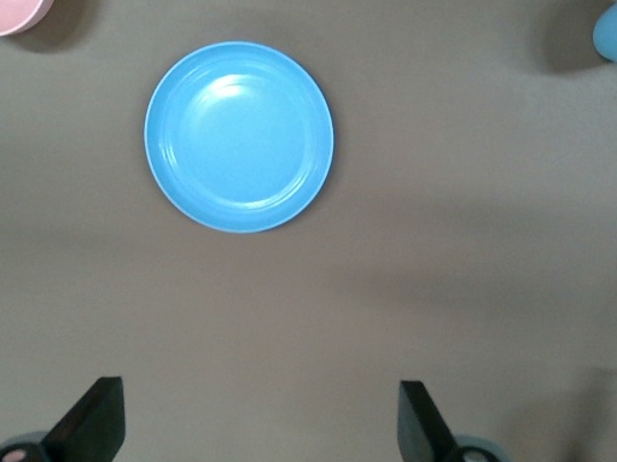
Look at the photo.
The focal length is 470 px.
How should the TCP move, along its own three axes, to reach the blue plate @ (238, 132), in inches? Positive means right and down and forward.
(-1.9, -4.6, 14.2)
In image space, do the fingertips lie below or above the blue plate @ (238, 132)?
below
